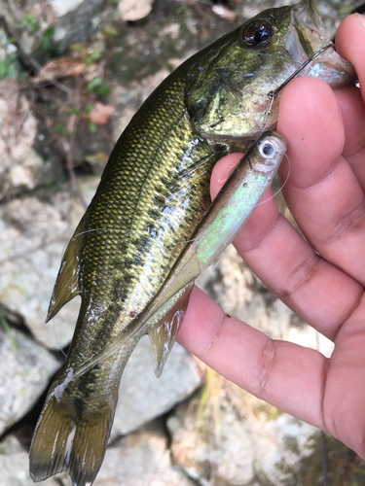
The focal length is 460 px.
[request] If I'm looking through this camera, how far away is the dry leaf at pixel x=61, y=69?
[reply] Around 0.467 meters
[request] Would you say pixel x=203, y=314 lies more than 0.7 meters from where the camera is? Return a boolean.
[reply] False
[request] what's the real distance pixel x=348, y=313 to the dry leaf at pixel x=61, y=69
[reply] Around 0.360 meters
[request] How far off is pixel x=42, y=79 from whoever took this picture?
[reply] Around 0.463 meters
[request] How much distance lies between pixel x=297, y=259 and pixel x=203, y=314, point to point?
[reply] Around 0.072 meters
